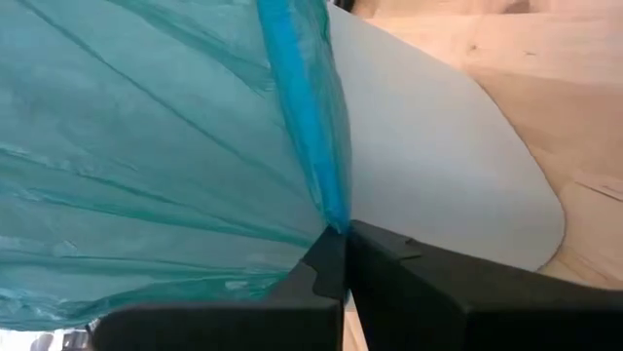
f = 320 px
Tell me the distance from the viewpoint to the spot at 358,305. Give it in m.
Approximately 0.086 metres.
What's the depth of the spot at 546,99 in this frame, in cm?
Approximately 21.5 centimetres.
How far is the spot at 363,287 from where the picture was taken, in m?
Approximately 0.081 metres.
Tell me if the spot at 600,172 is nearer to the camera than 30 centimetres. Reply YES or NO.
YES.
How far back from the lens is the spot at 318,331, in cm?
Approximately 3.6 centimetres.
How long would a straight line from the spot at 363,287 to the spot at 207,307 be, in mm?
Approximately 54 millimetres.
